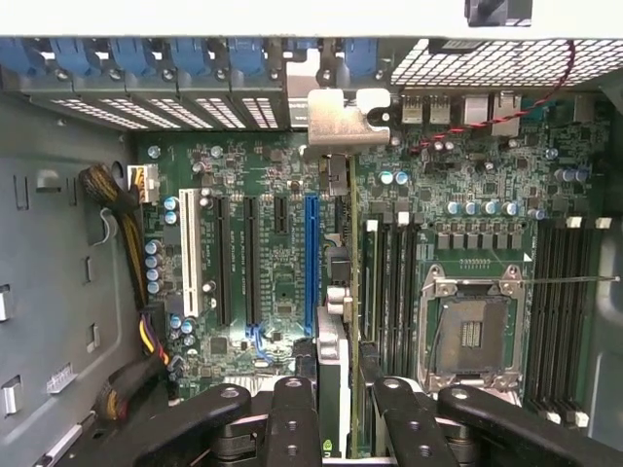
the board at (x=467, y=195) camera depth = 0.264 meters
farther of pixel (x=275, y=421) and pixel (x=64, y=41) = pixel (x=64, y=41)
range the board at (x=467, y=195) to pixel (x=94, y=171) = 0.229 meters
